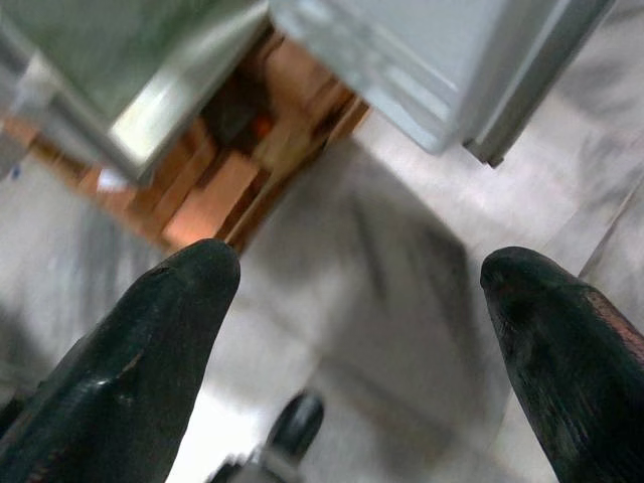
sensor-to-point at (x=263, y=193) distance (m) ... 0.747
the point at (x=82, y=249) distance from lens (m) ... 0.793
estimated 3D distance, the point at (x=407, y=109) to the point at (x=82, y=249) (m) ... 0.667
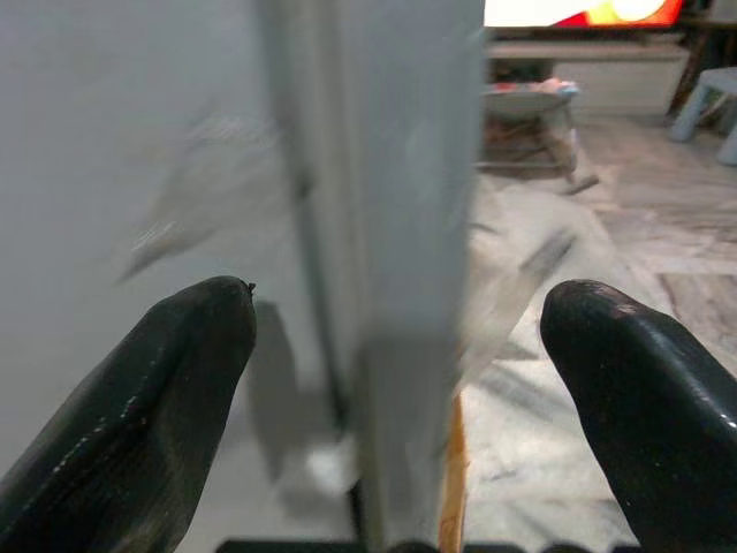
sensor-to-point at (x=347, y=128) distance (m) ... 0.108
the point at (x=624, y=409) distance from lens (m) ... 0.074
estimated 3D distance, the point at (x=139, y=263) to the point at (x=692, y=521) (m) ... 0.129
